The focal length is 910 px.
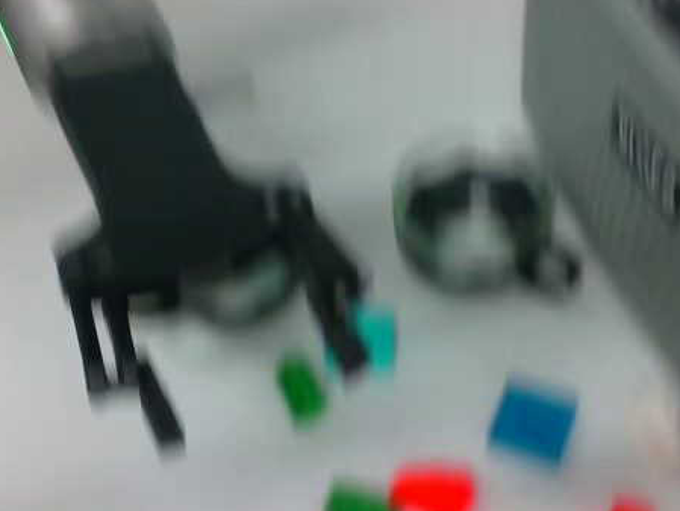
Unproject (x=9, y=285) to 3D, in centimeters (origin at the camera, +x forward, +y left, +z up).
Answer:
(49.0, 17.7, -1.6)

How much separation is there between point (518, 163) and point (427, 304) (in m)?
0.083

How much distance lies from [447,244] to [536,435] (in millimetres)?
120

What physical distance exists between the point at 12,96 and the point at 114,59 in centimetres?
27.8

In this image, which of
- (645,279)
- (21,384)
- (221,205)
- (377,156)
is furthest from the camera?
(377,156)

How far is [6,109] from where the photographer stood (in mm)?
575

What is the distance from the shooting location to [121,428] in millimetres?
430

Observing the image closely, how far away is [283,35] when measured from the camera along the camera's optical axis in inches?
23.09

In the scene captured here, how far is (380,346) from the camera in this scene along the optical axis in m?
0.431

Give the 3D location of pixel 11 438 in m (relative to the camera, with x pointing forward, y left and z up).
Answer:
(0.434, 0.157, -0.088)

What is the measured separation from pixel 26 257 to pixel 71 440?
0.121 metres

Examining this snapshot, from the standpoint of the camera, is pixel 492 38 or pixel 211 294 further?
pixel 492 38

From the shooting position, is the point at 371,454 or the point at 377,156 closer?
the point at 371,454

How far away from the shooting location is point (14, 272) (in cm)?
49.6

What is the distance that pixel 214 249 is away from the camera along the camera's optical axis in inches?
11.84

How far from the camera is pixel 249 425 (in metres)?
0.423

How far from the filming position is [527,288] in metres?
0.449

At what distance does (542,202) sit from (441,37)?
0.172m

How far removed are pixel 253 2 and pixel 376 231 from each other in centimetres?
21.4

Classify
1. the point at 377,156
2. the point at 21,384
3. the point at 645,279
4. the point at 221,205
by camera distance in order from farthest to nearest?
the point at 377,156
the point at 21,384
the point at 645,279
the point at 221,205

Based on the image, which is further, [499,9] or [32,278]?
[499,9]

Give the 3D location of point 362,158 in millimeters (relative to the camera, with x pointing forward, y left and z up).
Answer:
(515, -13, 54)

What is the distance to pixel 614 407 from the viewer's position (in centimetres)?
40.6
